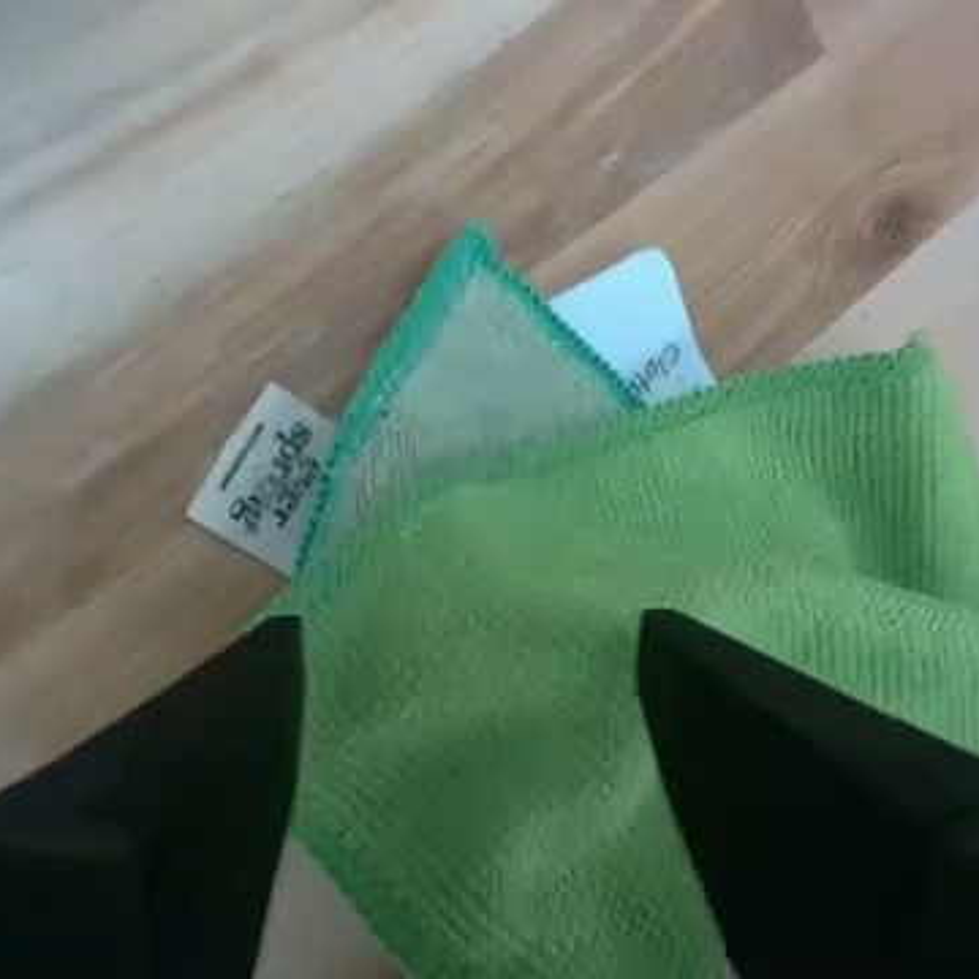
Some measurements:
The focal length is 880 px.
1. So is the green towel @ [773, 504] left of the fingers, or right of them?
right
2. Gripper-to-small white tag @ [254, 501] alignment offset, please. Roughly is fine.
3 cm left / 1 cm up
3. How much more must the gripper move forward for its fingers to be level with the green towel @ [773, 504]? Roughly is fine.
around 5 cm
